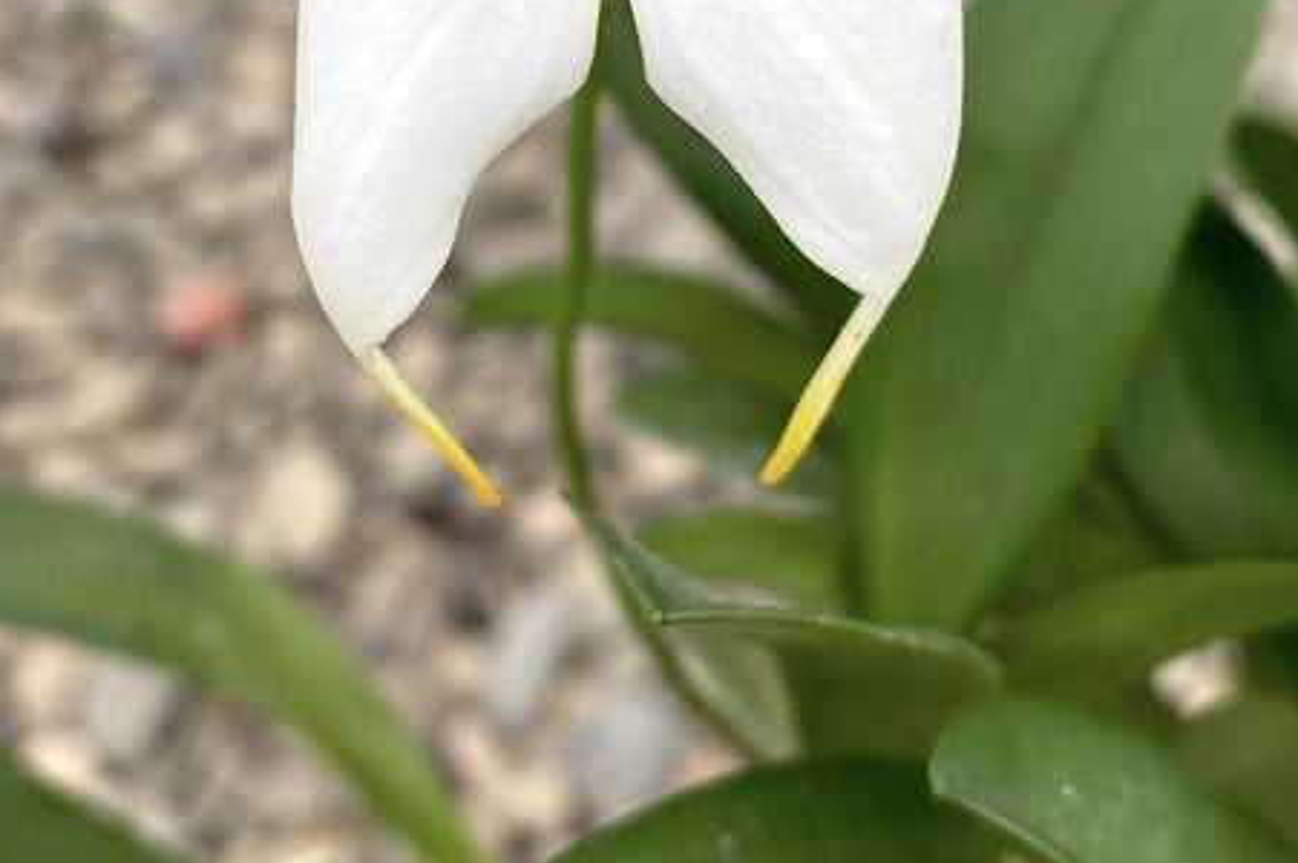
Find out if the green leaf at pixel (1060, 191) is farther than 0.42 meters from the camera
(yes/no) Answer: no
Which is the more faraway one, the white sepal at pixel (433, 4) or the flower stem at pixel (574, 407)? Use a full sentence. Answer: Comparing how far the white sepal at pixel (433, 4) and the flower stem at pixel (574, 407) are from the camera, the farther is the flower stem.
